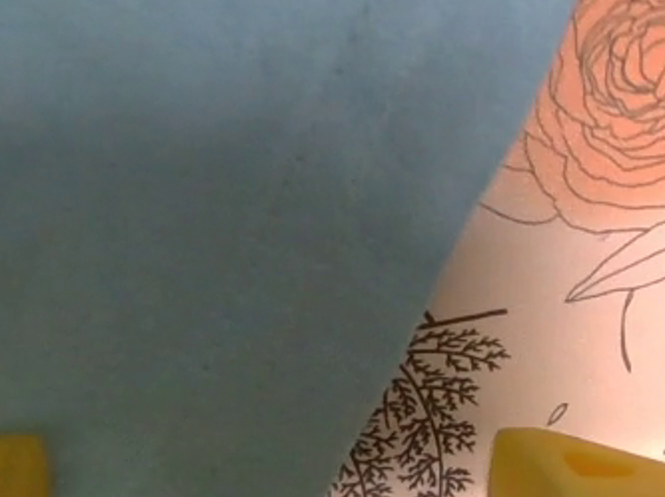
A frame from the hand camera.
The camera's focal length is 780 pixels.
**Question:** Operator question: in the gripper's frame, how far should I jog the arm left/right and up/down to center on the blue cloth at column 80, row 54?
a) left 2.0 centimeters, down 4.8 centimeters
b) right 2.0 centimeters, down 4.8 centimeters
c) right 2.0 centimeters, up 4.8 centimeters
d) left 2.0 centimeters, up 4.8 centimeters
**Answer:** d) left 2.0 centimeters, up 4.8 centimeters

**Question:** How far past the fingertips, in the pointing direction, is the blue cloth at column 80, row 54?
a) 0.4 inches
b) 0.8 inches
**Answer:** a) 0.4 inches

